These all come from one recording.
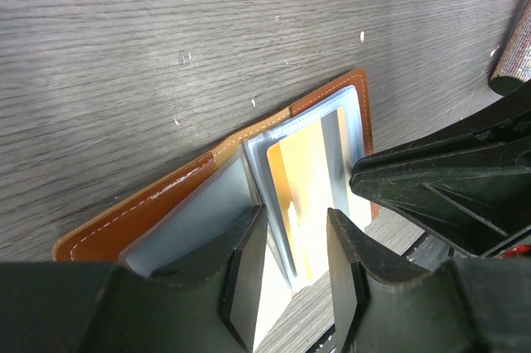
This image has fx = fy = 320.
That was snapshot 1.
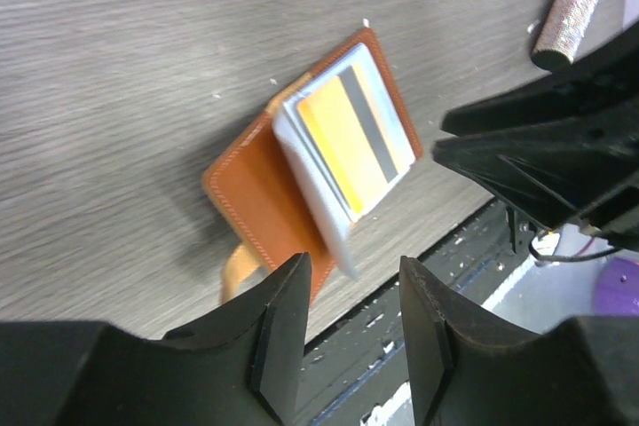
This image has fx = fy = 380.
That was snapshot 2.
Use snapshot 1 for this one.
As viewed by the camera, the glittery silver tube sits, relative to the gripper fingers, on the right.
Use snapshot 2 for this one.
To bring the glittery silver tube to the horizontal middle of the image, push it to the left.
